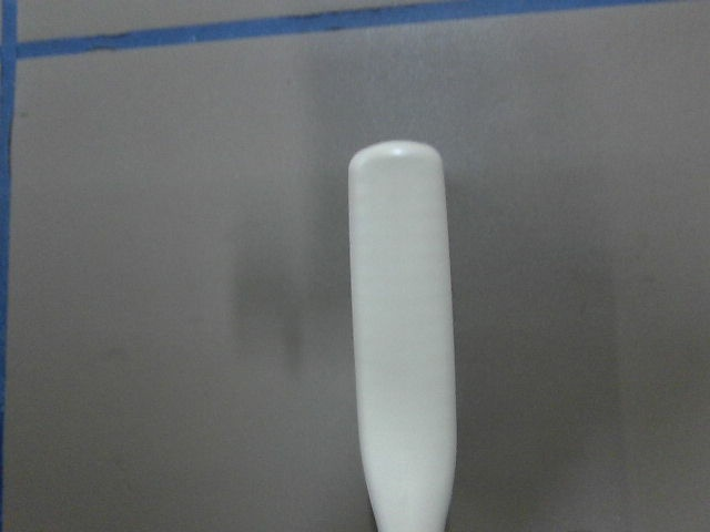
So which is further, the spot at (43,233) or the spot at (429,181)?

The spot at (43,233) is further.

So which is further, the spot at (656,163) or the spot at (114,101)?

The spot at (114,101) is further.

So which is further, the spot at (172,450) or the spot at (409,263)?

The spot at (172,450) is further.

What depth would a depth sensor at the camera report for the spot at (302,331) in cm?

26.5 cm or so.

